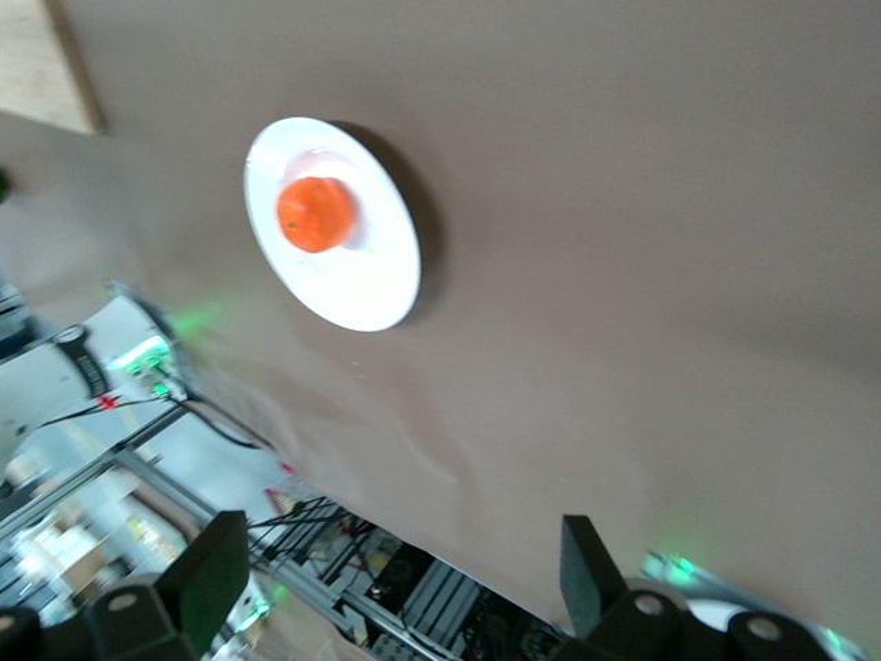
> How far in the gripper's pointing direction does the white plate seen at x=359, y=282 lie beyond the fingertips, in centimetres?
roughly 41.6 cm
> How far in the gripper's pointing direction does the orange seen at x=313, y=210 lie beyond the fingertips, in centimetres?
roughly 34.5 cm
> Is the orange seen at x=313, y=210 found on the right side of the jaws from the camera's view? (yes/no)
no
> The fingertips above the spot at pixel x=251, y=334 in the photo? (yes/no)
no
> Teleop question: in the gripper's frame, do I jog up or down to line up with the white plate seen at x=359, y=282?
up
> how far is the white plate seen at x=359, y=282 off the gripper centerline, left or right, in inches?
2.9 in to the left
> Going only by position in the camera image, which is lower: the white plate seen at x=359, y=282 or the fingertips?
the fingertips
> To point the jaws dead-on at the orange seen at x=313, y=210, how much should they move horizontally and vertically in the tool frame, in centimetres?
10.6 cm to the left, 13.4 cm up
